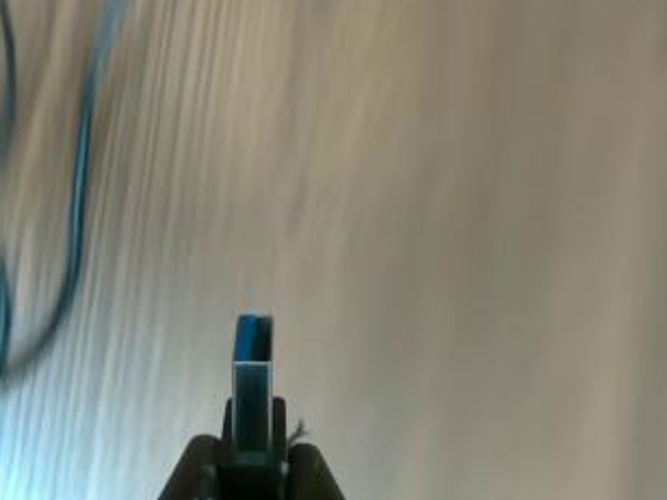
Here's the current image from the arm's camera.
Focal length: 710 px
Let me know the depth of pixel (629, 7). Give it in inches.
18.2 inches
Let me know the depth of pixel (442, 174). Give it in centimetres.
38.6 centimetres
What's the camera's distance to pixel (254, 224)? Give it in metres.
0.329 metres
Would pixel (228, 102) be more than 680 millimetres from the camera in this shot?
no
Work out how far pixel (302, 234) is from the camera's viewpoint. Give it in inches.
13.5 inches
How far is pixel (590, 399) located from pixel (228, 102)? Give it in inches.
11.4 inches
